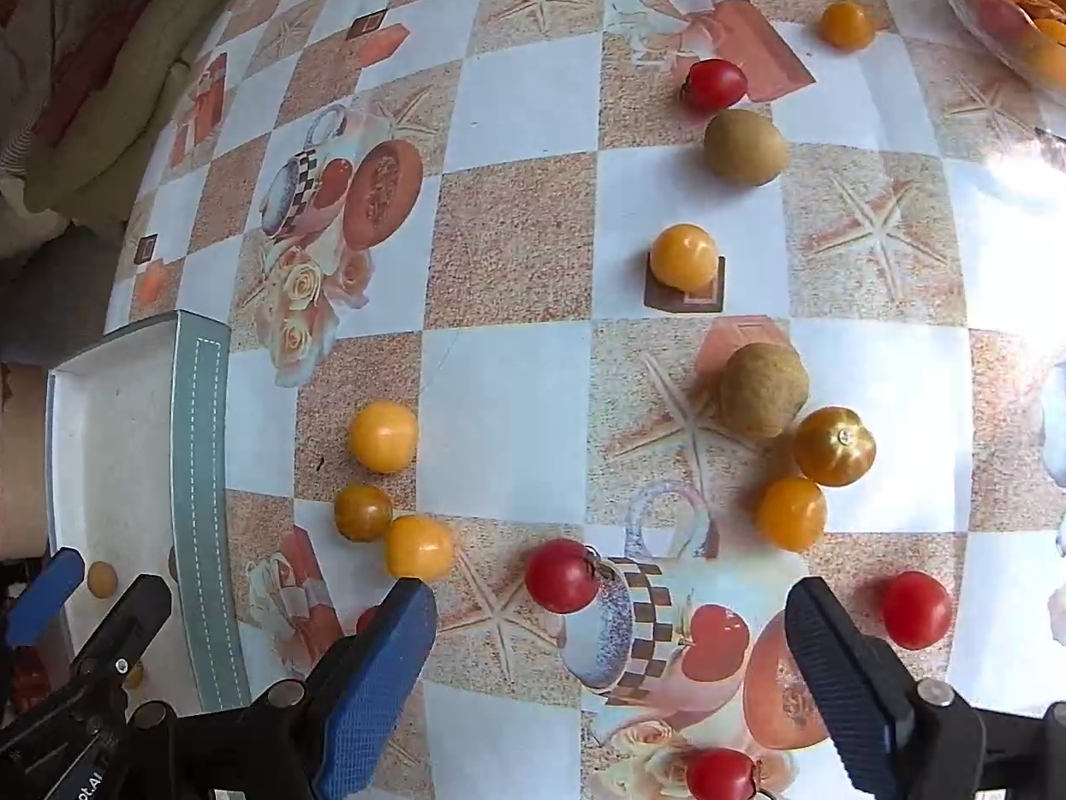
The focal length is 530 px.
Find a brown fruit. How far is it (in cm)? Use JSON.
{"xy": [764, 390], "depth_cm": 13.4}
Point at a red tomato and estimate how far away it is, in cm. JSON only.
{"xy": [562, 576], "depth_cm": 15.0}
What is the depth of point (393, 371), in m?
0.19
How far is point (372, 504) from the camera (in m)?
0.17
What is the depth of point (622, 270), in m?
0.17
